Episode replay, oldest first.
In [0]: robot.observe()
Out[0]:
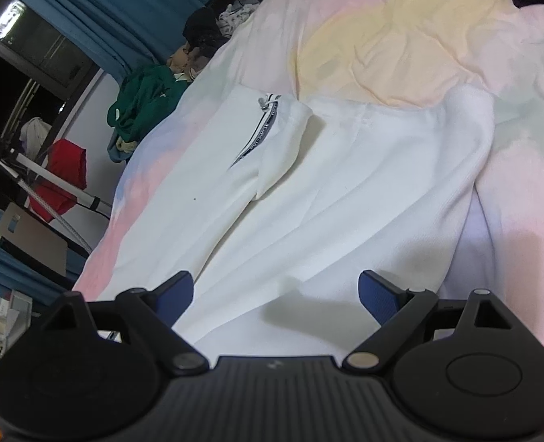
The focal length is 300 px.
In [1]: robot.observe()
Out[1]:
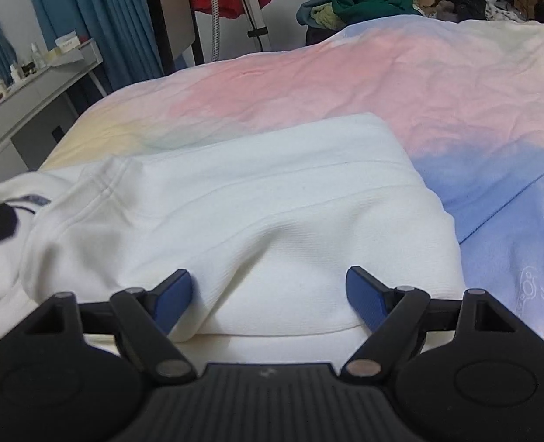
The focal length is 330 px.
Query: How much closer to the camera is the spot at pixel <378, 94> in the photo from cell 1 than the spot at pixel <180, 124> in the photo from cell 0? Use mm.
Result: 168 mm
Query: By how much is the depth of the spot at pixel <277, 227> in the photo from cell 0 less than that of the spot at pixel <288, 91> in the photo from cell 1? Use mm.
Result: 137 mm
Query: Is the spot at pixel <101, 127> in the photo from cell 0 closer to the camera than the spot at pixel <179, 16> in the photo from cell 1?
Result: no
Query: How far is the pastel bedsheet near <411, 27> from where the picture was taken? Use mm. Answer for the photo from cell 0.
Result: 310 mm
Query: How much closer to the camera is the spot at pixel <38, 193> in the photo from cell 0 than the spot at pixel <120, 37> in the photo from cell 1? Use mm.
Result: 554 mm
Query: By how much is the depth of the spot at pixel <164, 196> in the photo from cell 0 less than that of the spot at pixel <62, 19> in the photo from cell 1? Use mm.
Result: 1107 mm
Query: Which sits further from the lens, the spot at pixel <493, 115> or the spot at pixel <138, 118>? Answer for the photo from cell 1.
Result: the spot at pixel <138, 118>
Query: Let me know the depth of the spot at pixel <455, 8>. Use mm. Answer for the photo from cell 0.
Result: 270 mm
